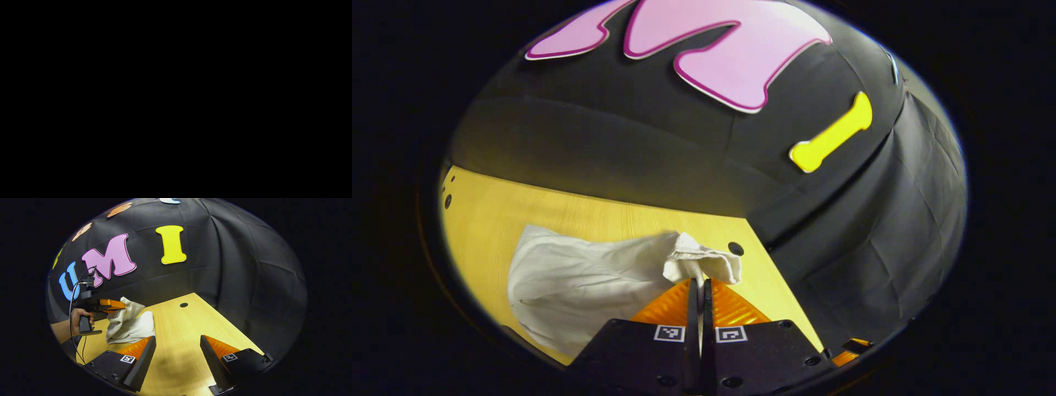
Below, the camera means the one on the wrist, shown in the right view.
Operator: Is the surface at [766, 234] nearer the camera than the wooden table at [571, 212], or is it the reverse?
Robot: I'd say the wooden table at [571, 212].
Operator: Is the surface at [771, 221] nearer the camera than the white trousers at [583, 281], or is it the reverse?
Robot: I'd say the white trousers at [583, 281].
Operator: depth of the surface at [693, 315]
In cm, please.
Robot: It's roughly 8.1 cm from the lens.
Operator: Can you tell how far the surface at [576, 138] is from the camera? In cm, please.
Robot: About 18.6 cm from the camera.
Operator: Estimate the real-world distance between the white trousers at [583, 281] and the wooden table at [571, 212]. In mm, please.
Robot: The distance is about 176 mm.
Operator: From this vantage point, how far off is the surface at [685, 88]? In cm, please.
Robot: About 17.6 cm from the camera.
